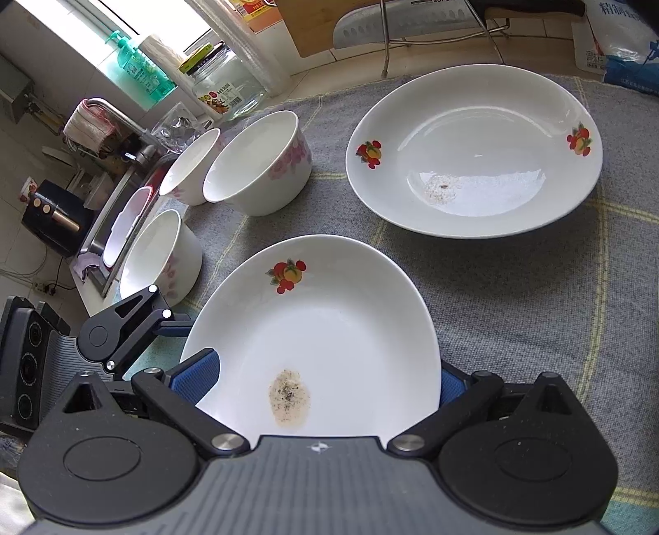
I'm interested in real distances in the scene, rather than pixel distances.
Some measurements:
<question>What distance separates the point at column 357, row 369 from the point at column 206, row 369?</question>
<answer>3.3 in</answer>
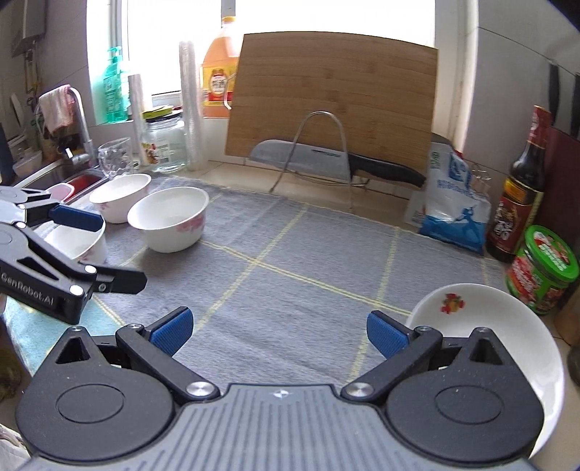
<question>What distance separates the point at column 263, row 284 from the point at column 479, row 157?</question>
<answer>16.5 in</answer>
